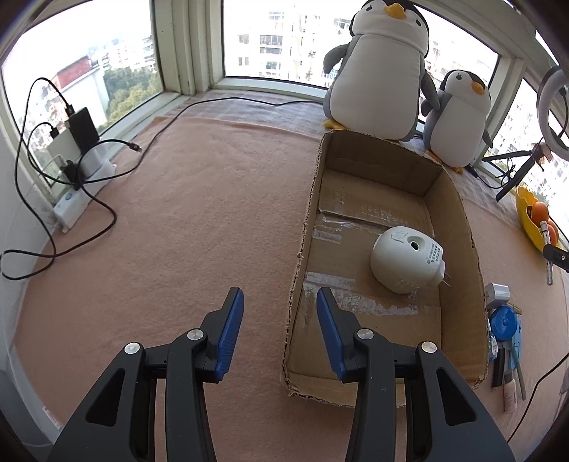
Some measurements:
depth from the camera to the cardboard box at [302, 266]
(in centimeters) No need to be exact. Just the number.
14

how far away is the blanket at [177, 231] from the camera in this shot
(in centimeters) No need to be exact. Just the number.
21

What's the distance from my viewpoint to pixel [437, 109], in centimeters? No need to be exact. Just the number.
28

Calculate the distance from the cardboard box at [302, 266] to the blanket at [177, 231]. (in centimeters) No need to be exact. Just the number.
15

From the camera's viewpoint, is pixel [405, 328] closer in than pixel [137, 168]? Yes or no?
yes

